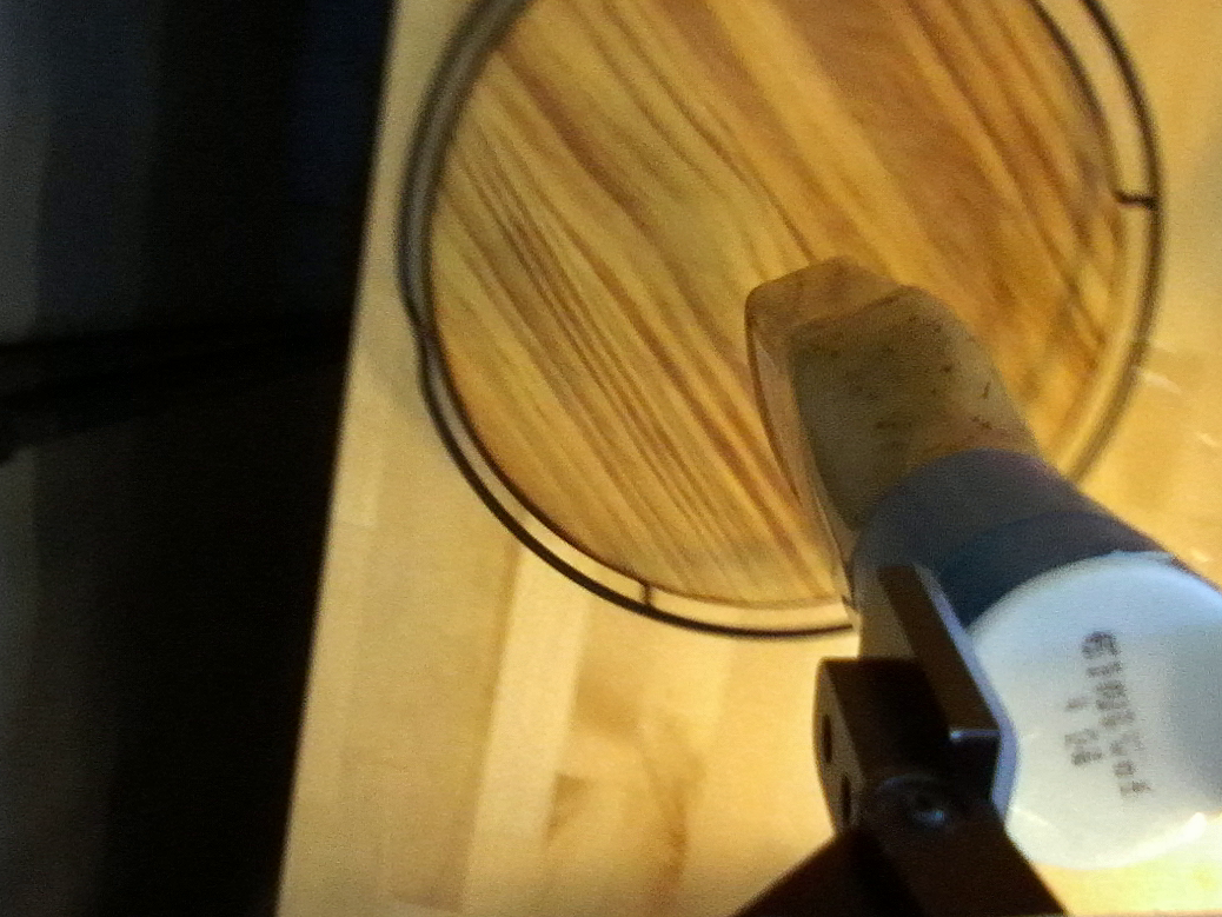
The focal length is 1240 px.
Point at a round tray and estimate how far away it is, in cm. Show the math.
Pixel: (757, 90)
Endpoints: (400, 270), (1155, 270)
Apparent size = 1155 - 400 = 755 px
True size ≈ 26.2 cm
Depth = focal length · true size / apparent size = 1240 · 26.2 / 755 = 43.0 cm
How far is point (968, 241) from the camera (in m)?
0.41
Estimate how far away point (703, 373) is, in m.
0.42
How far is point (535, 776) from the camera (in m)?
0.49
